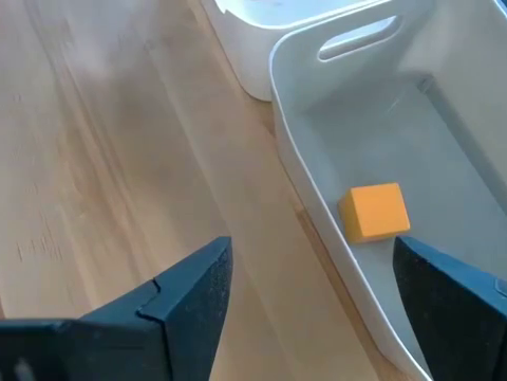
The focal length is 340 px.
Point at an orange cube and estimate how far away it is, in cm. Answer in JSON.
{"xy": [375, 212], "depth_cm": 20.2}
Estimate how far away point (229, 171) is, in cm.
23.5
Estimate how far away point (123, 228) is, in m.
0.22
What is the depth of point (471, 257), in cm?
22.6
